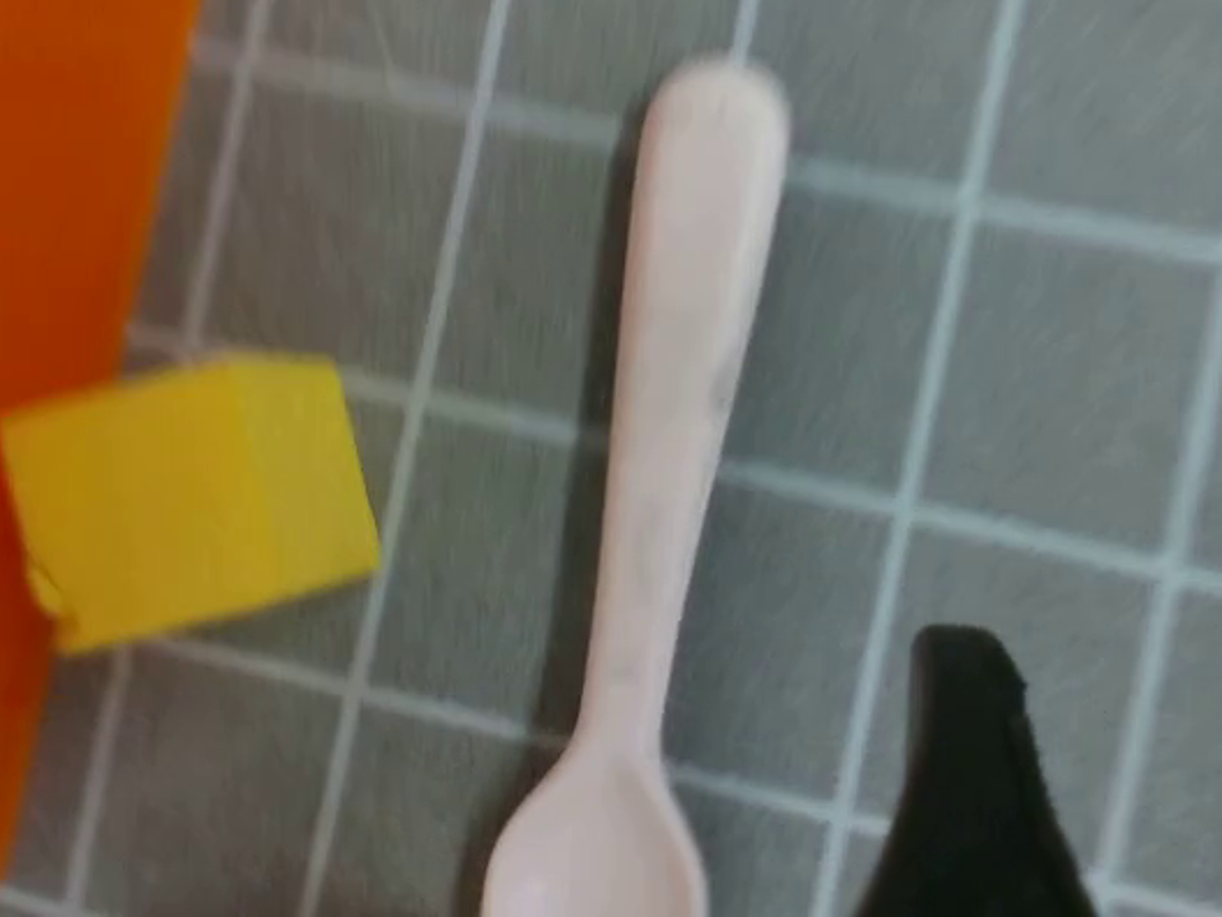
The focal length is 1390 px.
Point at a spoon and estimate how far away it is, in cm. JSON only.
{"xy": [676, 408], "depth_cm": 20.5}
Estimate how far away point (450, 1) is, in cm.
22.1
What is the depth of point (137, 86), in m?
0.213
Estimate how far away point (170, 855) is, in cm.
22.6
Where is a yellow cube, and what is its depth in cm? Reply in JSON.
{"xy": [188, 489], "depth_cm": 18.6}
